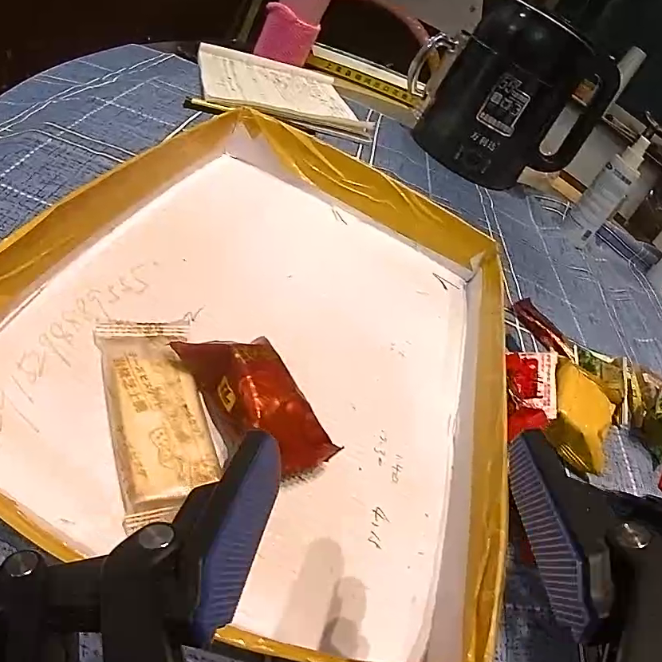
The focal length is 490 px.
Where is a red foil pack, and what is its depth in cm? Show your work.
Position in the image: (259, 396)
Endpoints: (213, 341), (303, 473)
Apparent size = sqrt((303 - 213)**2 + (473 - 341)**2) = 160 px
Actual size ~ 6.4 cm
Distance = focal length * actual size / apparent size = 490 * 6.4 / 160 = 19.6 cm
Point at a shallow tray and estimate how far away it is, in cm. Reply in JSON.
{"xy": [363, 180], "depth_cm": 36.8}
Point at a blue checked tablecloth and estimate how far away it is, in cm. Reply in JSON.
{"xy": [20, 156], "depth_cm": 24.4}
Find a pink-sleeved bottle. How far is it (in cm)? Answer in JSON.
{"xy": [291, 21], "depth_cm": 58.2}
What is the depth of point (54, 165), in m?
0.26
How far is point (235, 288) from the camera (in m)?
0.26
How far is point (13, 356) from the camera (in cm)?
16.1
